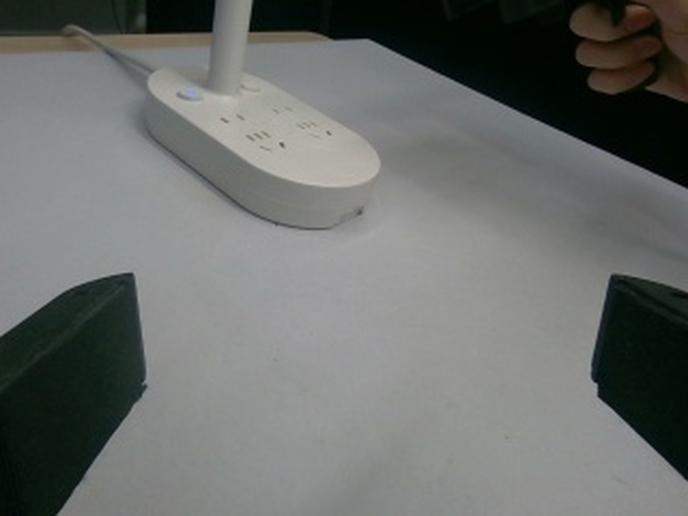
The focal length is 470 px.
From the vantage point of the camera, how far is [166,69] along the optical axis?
1.072ft

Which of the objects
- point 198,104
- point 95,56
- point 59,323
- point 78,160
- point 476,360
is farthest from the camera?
point 95,56

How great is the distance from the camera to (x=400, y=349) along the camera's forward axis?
21.7 centimetres

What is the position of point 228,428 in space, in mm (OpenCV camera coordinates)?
(-41, 61, 164)

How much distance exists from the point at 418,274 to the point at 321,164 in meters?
0.084

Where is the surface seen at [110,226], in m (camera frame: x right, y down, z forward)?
(-0.118, -0.016, 0.229)

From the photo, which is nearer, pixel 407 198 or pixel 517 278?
pixel 517 278

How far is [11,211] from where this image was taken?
218 mm

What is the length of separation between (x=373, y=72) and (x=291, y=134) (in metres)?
0.312

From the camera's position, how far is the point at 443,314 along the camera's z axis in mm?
245

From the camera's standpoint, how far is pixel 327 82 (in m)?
0.486

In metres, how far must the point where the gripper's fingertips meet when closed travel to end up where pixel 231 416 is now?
0.089

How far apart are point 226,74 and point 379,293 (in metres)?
0.180

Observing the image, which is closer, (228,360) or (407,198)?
(228,360)

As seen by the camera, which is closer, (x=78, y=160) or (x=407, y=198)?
(x=78, y=160)

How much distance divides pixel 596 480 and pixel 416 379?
3.16 inches

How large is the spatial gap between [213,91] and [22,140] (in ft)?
0.393

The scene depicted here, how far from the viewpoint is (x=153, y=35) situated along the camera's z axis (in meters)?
0.468

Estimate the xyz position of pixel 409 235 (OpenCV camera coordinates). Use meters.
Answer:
(0.041, -0.014, 0.296)

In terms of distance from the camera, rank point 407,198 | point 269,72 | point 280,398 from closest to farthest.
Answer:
point 280,398
point 407,198
point 269,72

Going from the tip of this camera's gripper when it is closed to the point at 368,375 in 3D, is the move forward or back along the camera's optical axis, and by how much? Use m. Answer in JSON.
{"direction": "forward", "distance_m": 0.088}

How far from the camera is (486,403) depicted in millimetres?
206

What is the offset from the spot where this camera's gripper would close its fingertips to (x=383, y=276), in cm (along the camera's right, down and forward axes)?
(1.6, 0.4, 14.4)

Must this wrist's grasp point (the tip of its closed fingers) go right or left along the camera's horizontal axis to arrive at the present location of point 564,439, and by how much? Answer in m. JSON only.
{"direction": "right", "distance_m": 0.089}

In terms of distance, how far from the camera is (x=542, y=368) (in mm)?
233

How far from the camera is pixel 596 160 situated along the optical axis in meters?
0.519

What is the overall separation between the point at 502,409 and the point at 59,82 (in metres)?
0.366
